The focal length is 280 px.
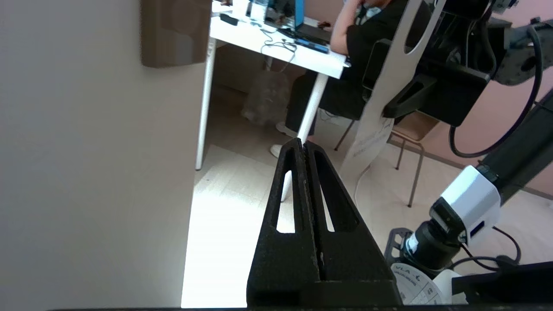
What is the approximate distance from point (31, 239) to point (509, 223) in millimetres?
2309

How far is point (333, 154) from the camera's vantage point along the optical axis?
1942 mm

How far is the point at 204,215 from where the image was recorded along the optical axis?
125.7 cm

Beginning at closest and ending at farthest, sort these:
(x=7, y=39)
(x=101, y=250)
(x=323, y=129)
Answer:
(x=7, y=39), (x=101, y=250), (x=323, y=129)

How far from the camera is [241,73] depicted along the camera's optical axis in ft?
7.200

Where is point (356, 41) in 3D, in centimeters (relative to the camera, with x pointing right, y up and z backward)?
(30.9, 48.8, -112.4)

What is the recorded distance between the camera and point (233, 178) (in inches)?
59.03

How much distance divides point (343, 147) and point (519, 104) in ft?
3.983

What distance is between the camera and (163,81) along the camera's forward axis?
31.2cm

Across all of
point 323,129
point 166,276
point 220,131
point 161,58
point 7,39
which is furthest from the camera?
point 323,129

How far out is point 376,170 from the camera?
1894mm

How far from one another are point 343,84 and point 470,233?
85.9 centimetres

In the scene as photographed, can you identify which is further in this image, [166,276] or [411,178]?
[411,178]

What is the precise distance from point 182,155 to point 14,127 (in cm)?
21.2

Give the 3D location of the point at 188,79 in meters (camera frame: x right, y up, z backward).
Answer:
(-0.113, 0.103, -0.343)

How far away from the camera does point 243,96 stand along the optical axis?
7.382ft

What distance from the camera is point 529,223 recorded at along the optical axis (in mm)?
1859

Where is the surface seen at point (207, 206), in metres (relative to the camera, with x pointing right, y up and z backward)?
(-0.336, -0.208, -1.298)

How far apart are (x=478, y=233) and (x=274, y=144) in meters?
1.434

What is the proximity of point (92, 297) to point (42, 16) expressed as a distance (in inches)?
14.21

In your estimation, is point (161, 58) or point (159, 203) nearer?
point (161, 58)

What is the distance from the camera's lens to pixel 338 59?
111.9 cm

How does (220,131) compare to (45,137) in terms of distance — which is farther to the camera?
(220,131)
